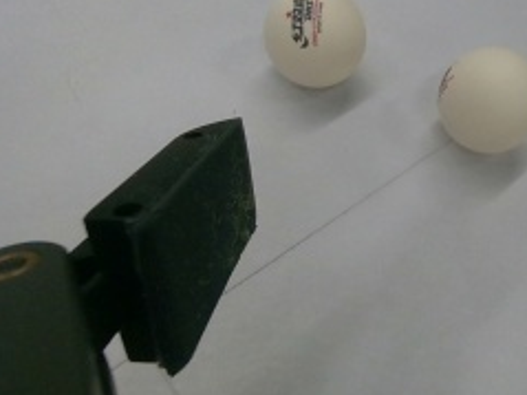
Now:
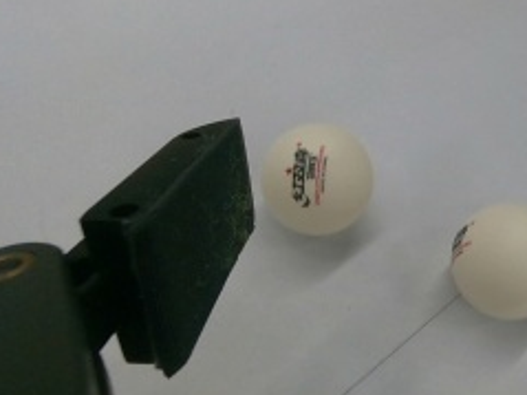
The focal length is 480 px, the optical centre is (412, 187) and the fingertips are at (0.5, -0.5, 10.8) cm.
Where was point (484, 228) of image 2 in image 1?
[466, 65]
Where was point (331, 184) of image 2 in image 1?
[327, 28]
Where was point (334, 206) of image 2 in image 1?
[330, 49]
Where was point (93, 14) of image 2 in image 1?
out of view
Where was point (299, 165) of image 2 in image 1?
[298, 9]
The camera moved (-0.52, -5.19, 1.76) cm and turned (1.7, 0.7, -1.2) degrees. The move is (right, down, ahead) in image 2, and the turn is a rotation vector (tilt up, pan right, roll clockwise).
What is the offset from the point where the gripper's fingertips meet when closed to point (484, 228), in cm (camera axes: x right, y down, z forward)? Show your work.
In image 1: (466, 65)
Lens distortion: small
Without the rotation = (466, 65) rotated by (-1.7, -0.7, 1.2) degrees = (462, 81)
Shift in y = 81 - 228 = -147 px
Pixels from centre = 81 - 187 = -106 px
Depth = (focal length * move down - pixels from centre * move ahead) / shift = (480 * (-5.19) - (-106) * 1.76) / (-147) = (-2491.2 - (-186.56)) / (-147) = -2304.64 / (-147) = 15.7 cm
Right of the camera = (x - centre x) * depth / focal length = (484 - 412) * 15.7 / 480 = 2.4 cm
Down from the camera = (y - centre y) * depth / focal length = (228 - 187) * 15.7 / 480 = 1.3 cm
From the fingertips = (right, down, depth) - fingertips = (2.4, 1.3, 15.7) - (0.5, -0.5, 10.8) = (1.9, 1.8, 4.9) cm
Would closing now pinch that exact spot? no
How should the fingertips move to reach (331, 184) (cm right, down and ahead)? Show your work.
In image 1: (327, 28)
Lens distortion: small
Without the rotation = (327, 28) rotated by (-1.7, -0.7, 1.2) degrees = (325, 42)
Shift in y = 42 - 184 = -142 px
Pixels from centre = 42 - 187 = -145 px
Depth = (focal length * move down - pixels from centre * move ahead) / shift = (480 * (-5.19) - (-145) * 1.76) / (-142) = (-2491.2 - (-255.2)) / (-142) = -2236 / (-142) = 15.7 cm
Right of the camera = (x - centre x) * depth / focal length = (331 - 412) * 15.7 / 480 = -2.6 cm
Down from the camera = (y - centre y) * depth / focal length = (184 - 187) * 15.7 / 480 = -0.1 cm
From the fingertips = (right, down, depth) - fingertips = (-2.6, -0.1, 15.7) - (0.5, -0.5, 10.8) = (-3.1, 0.4, 4.9) cm
Would closing now pinch that exact spot? no
